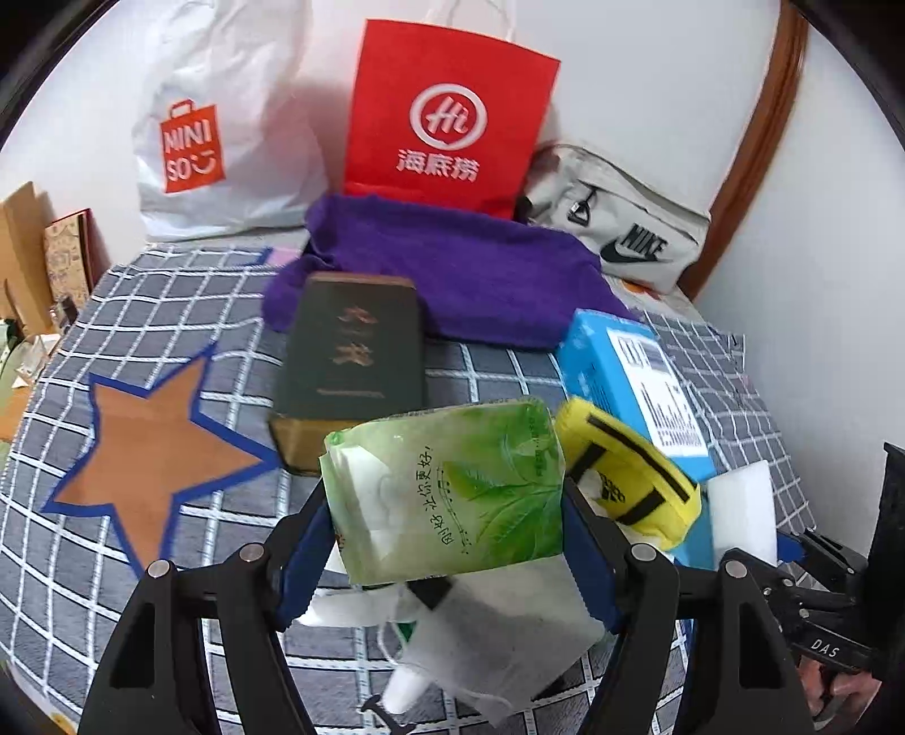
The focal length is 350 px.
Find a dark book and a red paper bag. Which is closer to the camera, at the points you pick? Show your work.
Dark book: at (351, 362), depth: about 17.1 cm
Red paper bag: at (447, 113), depth: about 30.1 cm
Comparison: 17.1 < 30.1
Closer: dark book
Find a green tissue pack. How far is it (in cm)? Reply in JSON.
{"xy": [453, 487], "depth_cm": 9.7}
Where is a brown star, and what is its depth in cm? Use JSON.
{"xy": [153, 447], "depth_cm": 16.6}
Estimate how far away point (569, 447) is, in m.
0.18
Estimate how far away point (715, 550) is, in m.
0.14
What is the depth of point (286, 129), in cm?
25.5
